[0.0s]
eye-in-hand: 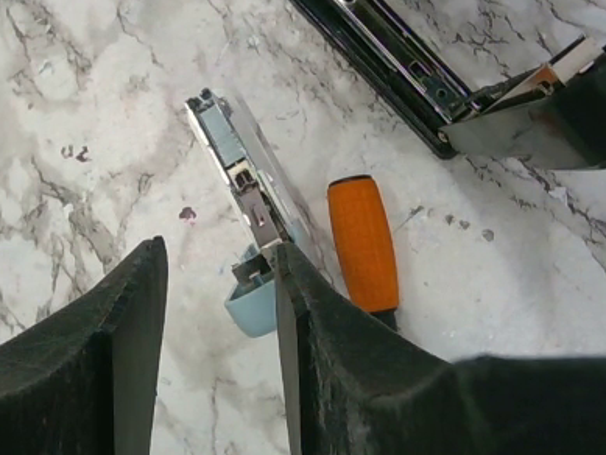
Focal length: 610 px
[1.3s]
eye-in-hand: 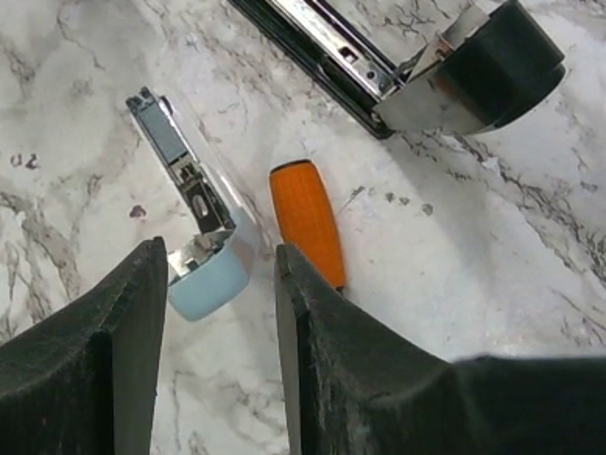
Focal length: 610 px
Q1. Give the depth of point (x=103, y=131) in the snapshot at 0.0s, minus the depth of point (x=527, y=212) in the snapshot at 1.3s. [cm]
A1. 5.5 cm

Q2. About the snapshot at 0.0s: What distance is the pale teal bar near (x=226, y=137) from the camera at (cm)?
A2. 31.0 cm

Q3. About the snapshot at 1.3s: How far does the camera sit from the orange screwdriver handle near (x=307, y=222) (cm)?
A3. 29.2 cm

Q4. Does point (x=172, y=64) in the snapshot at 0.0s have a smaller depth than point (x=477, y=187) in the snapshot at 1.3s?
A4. no

